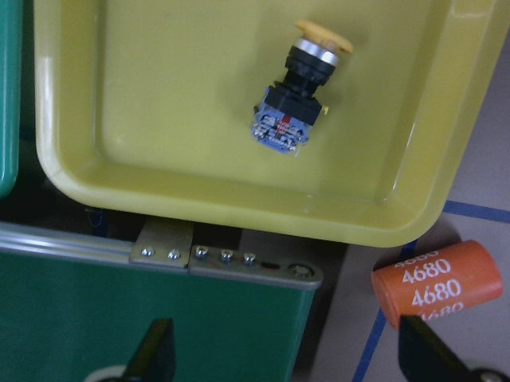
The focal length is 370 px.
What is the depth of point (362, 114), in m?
0.26
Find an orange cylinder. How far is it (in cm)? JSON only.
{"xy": [452, 278], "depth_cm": 26.9}
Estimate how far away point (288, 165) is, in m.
0.27
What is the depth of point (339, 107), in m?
0.25
